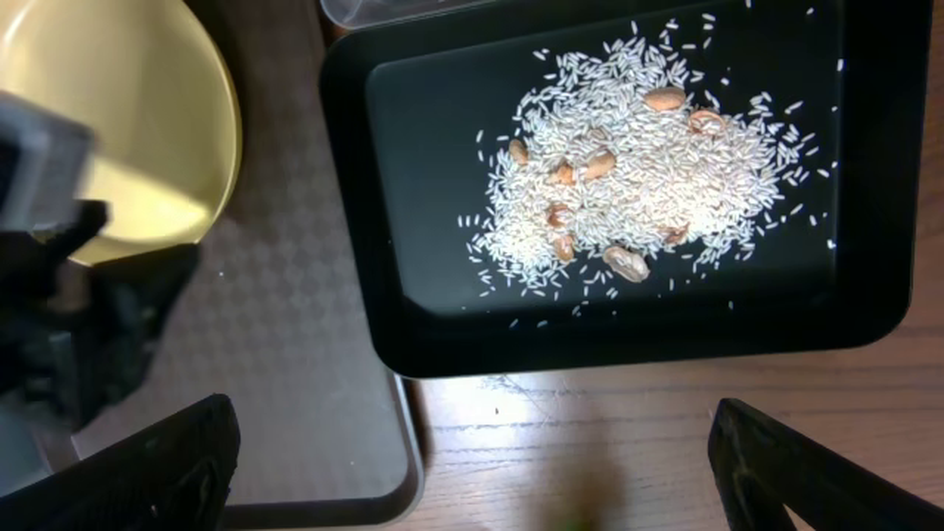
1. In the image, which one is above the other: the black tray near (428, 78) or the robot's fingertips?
the black tray near (428, 78)
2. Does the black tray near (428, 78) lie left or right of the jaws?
left
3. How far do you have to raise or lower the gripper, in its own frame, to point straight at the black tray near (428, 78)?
5.4 cm up
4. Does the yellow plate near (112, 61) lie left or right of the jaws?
left
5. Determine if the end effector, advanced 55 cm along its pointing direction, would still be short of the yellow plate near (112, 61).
no
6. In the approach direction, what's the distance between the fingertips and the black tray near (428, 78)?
~21.4 cm
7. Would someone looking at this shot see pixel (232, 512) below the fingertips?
yes
